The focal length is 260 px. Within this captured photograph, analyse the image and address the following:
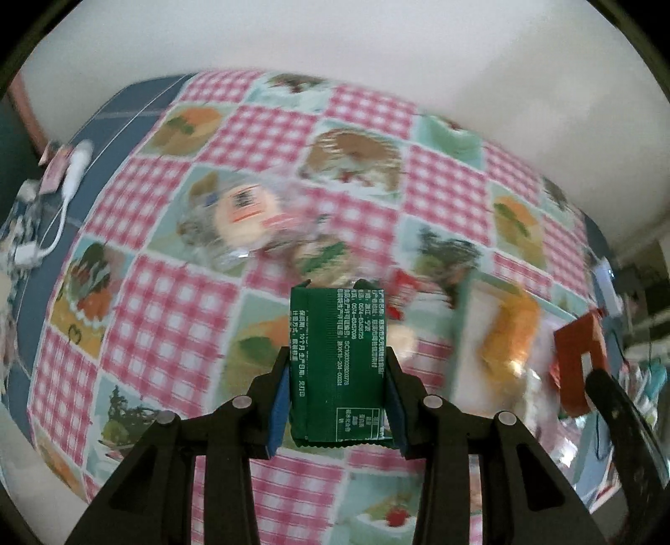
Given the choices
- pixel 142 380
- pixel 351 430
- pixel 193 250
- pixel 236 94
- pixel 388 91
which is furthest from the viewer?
pixel 388 91

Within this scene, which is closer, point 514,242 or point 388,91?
point 514,242

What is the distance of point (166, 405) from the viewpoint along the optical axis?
0.16 m

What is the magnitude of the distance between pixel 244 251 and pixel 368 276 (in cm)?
10.9

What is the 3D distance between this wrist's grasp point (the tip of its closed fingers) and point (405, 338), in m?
0.07

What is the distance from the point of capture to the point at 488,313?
0.23m

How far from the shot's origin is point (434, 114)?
0.30 meters

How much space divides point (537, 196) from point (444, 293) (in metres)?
0.28

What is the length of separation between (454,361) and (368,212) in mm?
162

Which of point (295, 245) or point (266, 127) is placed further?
point (266, 127)

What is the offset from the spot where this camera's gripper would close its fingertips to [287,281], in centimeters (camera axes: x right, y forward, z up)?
(-3.8, 8.4, 3.9)

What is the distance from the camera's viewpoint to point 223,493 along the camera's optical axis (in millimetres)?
42

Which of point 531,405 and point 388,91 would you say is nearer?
point 531,405

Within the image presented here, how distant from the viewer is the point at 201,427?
6.8 centimetres

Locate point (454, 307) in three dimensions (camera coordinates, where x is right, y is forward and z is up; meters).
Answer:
(0.117, 0.229, -0.020)

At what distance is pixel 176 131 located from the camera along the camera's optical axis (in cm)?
25.8

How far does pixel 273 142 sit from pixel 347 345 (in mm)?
267

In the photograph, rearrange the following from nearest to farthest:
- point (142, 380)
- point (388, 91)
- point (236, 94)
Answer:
point (142, 380) → point (236, 94) → point (388, 91)

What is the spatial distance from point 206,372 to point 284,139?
0.868 feet

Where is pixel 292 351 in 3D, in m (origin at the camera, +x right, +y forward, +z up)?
(-0.017, 0.102, -0.026)

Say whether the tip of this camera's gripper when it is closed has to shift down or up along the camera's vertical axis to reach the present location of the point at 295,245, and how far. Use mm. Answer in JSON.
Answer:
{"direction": "up", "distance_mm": 69}

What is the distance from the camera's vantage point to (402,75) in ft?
0.94

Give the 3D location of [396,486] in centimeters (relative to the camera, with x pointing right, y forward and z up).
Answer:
(5.4, 16.8, -17.1)

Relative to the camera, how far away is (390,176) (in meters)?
0.27

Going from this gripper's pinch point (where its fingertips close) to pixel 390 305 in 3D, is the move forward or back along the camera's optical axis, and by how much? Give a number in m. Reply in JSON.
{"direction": "forward", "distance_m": 0.077}

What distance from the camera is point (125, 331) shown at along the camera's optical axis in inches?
6.94

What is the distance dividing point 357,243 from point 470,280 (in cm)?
11.0
